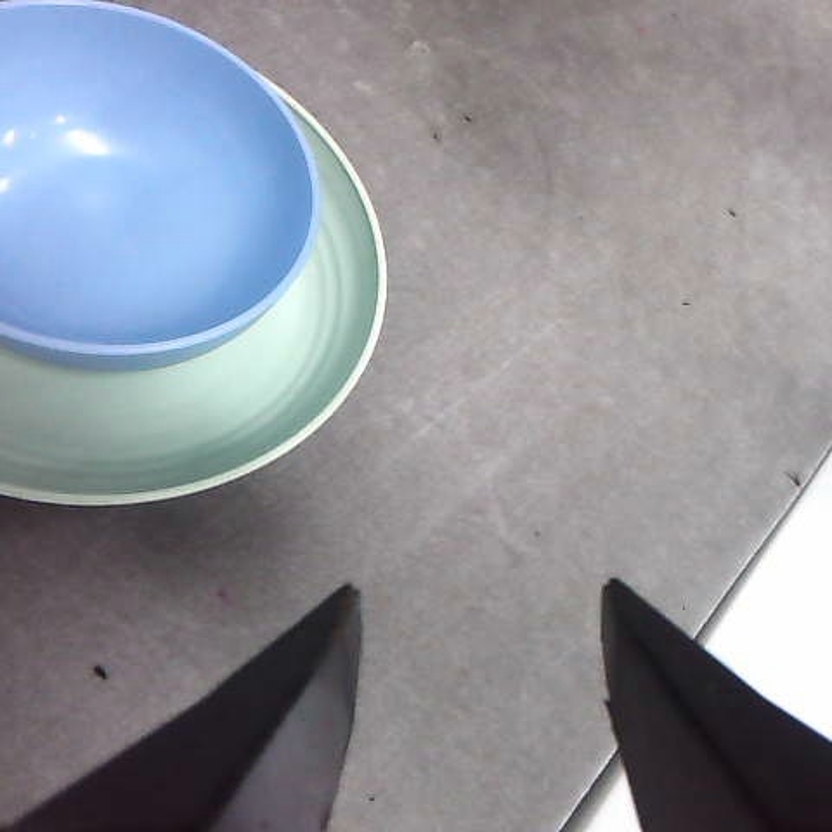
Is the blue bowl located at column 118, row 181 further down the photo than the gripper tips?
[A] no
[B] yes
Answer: A
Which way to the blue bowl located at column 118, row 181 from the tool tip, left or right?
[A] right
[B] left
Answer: B
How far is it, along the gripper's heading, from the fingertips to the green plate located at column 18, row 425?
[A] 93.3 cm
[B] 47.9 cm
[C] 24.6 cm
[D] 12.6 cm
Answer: D
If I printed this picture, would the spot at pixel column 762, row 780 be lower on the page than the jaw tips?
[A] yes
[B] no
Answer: A
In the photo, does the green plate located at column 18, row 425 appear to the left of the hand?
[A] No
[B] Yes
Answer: B
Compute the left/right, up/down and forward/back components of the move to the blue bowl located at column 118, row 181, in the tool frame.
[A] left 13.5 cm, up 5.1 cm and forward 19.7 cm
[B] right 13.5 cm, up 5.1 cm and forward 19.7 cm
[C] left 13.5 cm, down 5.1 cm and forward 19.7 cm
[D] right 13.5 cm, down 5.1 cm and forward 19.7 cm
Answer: A
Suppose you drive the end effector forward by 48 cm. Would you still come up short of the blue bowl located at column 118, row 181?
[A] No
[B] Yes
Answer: A
